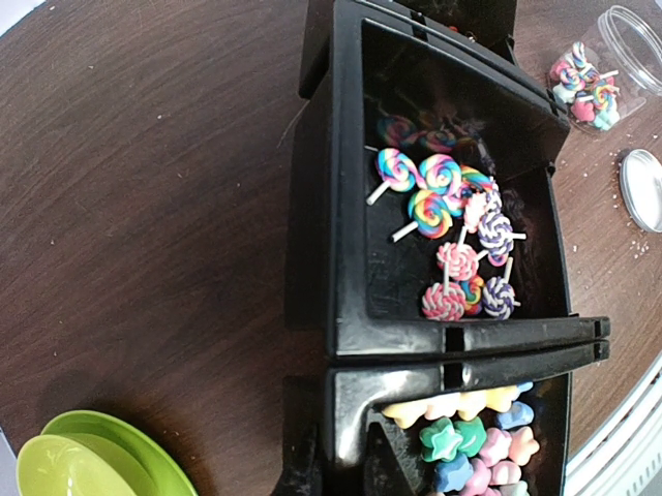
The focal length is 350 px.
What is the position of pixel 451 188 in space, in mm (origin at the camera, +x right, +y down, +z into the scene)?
(64, -40, 189)

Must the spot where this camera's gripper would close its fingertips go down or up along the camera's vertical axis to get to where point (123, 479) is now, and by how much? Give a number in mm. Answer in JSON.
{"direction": "down", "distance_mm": 72}

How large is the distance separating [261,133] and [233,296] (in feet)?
0.375

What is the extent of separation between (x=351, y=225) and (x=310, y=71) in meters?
0.075

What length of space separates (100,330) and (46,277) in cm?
6.8

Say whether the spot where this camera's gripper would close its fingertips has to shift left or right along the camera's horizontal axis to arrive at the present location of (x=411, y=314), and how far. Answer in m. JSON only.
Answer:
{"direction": "right", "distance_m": 0.036}

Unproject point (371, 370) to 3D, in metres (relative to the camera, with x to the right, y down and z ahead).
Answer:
(0.007, 0.026, 0.076)

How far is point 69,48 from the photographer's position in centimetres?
23.0

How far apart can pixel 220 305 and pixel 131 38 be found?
258mm

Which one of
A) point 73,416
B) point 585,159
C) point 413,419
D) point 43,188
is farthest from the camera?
point 585,159

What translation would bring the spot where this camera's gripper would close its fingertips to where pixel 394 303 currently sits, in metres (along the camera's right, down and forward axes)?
(0.027, -0.030, 0.080)

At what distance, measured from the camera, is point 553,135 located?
0.160 m

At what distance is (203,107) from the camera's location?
231mm

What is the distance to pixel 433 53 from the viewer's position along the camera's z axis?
0.387 ft

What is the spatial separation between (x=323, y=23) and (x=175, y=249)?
0.171 metres

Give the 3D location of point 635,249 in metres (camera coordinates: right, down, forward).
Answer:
(0.283, -0.009, 0.250)

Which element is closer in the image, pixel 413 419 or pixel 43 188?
pixel 413 419

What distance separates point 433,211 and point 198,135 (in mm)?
172

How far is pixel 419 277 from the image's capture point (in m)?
0.182

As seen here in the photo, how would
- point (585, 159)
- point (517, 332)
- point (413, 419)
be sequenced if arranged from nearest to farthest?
point (517, 332) < point (413, 419) < point (585, 159)

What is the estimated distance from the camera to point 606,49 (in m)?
0.184

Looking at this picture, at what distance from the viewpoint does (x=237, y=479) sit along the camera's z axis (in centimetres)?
19.9

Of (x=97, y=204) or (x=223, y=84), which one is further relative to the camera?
(x=223, y=84)

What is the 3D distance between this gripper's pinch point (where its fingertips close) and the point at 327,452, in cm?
2.5

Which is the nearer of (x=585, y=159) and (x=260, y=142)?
(x=260, y=142)

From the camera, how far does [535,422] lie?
0.170 metres

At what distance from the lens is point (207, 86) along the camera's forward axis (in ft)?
0.766
